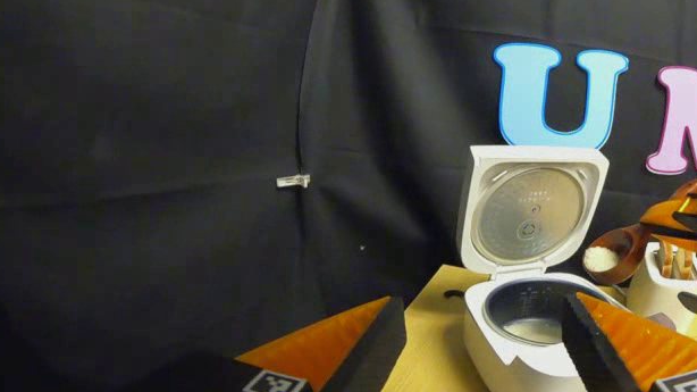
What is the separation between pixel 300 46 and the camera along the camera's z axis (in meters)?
0.875

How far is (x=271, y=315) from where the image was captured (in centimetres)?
94.8

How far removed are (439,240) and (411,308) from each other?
27.0cm

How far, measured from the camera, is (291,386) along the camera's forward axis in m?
0.087

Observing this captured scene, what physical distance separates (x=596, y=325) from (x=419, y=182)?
2.673 feet

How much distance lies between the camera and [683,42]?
19.58 inches

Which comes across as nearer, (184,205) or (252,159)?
(184,205)

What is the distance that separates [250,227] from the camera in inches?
34.25

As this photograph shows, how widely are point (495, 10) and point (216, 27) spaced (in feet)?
2.147

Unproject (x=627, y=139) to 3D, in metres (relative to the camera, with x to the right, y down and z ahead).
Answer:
(0.632, -0.132, 0.643)

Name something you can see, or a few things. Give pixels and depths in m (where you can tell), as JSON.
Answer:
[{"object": "white rice cooker", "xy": [522, 368], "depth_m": 0.328}, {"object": "toaster", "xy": [658, 294], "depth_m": 0.453}, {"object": "wooden spoon", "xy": [619, 244]}]

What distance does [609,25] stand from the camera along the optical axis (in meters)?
0.586

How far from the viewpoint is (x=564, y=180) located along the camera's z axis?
469 mm

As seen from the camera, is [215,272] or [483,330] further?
[215,272]

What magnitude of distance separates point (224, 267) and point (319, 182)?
36.9 centimetres

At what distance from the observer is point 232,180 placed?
0.807 meters

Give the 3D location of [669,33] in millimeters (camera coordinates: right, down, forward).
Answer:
(722, -420, 512)

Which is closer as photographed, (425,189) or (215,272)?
(215,272)
